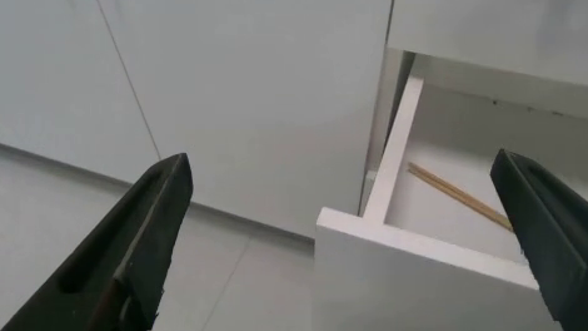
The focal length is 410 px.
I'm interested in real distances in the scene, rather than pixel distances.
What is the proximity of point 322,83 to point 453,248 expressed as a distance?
28.6cm

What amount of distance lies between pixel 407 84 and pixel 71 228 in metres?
0.796

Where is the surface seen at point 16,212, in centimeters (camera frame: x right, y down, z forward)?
(-62.9, 10.7, 94.3)

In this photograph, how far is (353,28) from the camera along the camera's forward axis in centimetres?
43.8

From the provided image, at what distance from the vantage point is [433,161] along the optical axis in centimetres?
55.6

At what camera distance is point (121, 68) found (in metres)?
0.614

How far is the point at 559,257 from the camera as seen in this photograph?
0.091m

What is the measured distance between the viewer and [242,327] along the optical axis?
0.737 meters

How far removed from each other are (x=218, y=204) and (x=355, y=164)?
31.7 centimetres

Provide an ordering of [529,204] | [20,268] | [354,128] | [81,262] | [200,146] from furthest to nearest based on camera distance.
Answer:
1. [20,268]
2. [200,146]
3. [354,128]
4. [529,204]
5. [81,262]

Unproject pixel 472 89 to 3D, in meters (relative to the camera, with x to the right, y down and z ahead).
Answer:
(0.277, -0.118, 0.634)

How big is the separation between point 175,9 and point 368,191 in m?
0.352

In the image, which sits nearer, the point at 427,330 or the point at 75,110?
the point at 427,330

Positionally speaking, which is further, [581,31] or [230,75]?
[230,75]

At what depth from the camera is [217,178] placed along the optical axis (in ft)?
2.370

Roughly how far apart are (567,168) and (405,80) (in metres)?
0.267

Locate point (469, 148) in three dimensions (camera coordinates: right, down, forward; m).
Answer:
(0.247, -0.024, 0.570)

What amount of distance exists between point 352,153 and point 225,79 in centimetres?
19.6

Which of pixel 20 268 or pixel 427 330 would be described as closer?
pixel 427 330

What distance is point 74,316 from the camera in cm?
7.2

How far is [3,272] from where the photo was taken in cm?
85.0

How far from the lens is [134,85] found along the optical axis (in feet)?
2.069

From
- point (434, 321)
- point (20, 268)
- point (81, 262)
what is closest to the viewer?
point (81, 262)
